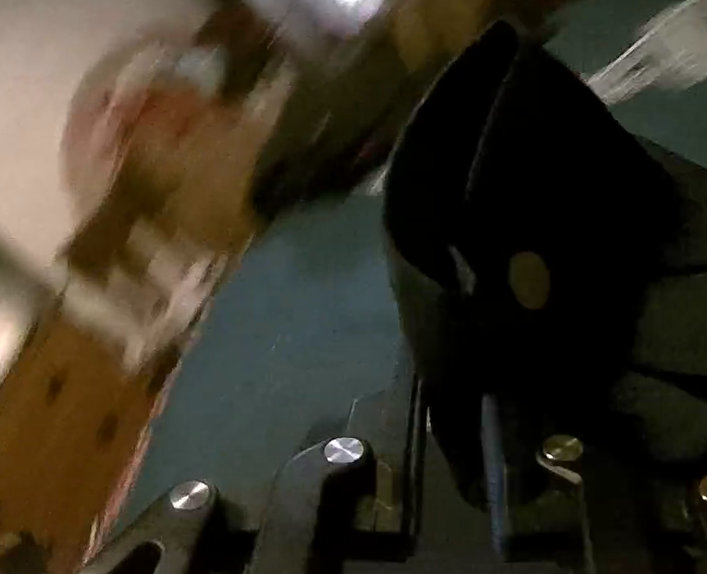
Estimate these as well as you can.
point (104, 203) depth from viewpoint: 66 inches
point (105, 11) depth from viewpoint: 72 inches
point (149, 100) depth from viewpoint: 64 inches
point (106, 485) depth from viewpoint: 48 inches
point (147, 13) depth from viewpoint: 77 inches
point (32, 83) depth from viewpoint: 63 inches
